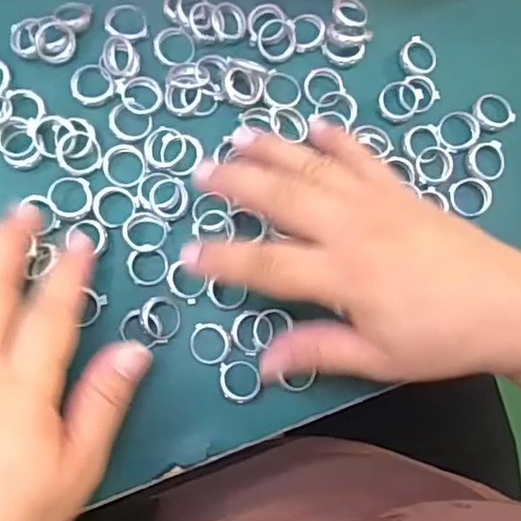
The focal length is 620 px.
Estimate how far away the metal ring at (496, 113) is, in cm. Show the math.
Edges: (482, 95), (504, 129)
Real size ≈ 2.2 cm
Size in pixels = √((504 − 482)² + (129 − 95)²) = 40 px
Depth = focal length × real size / size in pixels = 620 × 2.2 / 40 = 34.1 cm
